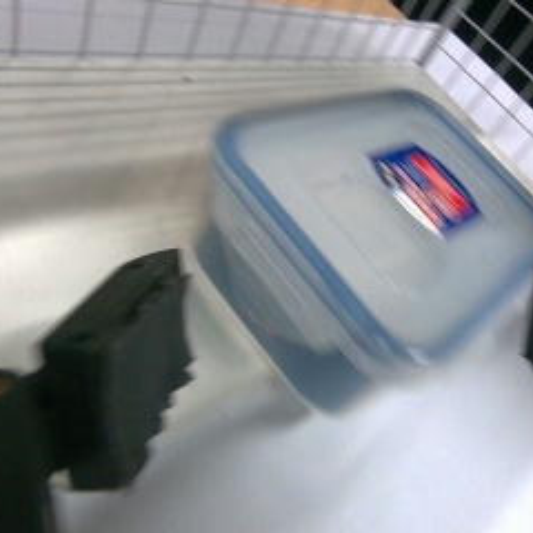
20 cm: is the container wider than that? no
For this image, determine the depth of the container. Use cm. 14.1 cm
